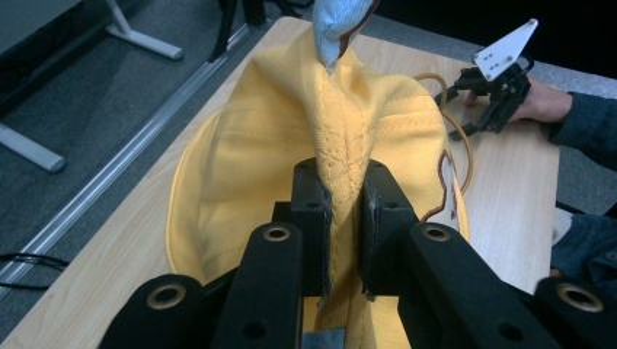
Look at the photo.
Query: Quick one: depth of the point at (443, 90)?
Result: The camera is 56.2 centimetres from the point at (443, 90).
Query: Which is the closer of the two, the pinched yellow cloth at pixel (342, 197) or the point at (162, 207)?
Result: The pinched yellow cloth at pixel (342, 197), by the look of it.
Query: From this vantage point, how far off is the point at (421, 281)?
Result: Roughly 6.4 centimetres.
